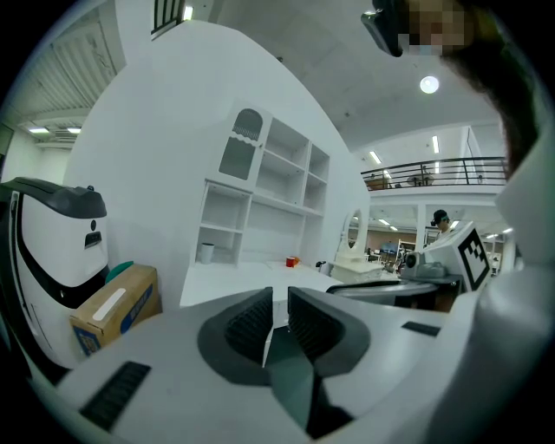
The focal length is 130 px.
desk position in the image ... [235, 278]
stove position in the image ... Not in frame
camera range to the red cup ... 108.1 cm
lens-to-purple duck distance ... Not in this picture
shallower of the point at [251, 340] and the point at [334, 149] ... The point at [251, 340]
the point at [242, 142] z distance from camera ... 73.8 cm
